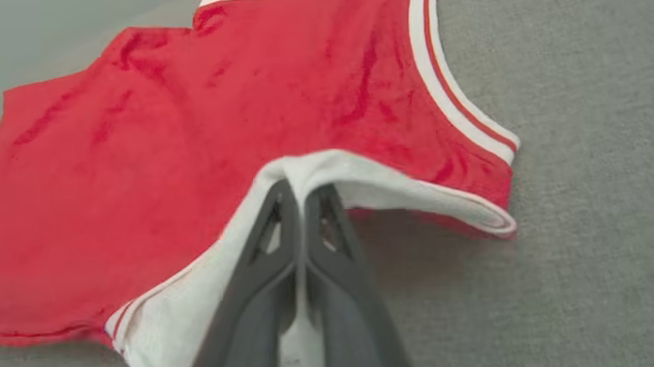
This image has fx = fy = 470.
* **measured depth of point x=467, y=174:** 22 cm
* **point x=459, y=43 distance from lens:** 27 cm
* **d(point x=310, y=8, point x=406, y=232):** 18 cm
